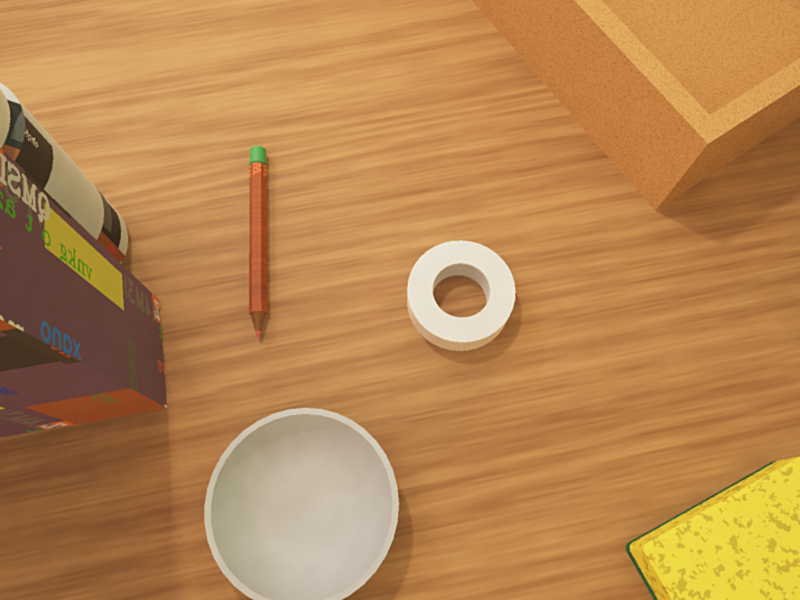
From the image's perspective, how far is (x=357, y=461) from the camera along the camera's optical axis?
1.160ft

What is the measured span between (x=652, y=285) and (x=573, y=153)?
96mm

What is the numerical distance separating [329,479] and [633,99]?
0.262m

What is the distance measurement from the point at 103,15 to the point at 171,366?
25.3 cm

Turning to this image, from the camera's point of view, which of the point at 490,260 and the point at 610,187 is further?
the point at 610,187

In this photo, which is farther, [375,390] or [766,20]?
[766,20]

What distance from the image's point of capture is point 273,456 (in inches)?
14.04

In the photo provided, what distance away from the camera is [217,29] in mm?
456

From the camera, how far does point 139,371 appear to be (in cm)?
33.9

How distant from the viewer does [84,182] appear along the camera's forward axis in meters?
0.348

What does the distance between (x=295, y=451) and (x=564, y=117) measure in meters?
0.263

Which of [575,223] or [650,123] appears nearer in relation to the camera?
[650,123]

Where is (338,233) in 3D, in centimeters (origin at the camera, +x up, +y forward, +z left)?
(4.0, 40.7, 3.7)

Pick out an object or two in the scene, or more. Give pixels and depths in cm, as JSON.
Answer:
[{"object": "bowl", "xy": [301, 507], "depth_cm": 35.3}]

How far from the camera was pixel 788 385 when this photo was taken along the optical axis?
0.377m

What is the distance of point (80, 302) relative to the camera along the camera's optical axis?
282mm

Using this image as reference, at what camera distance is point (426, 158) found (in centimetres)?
42.4

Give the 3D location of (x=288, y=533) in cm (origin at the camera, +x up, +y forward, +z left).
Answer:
(-11.9, 34.8, 5.7)
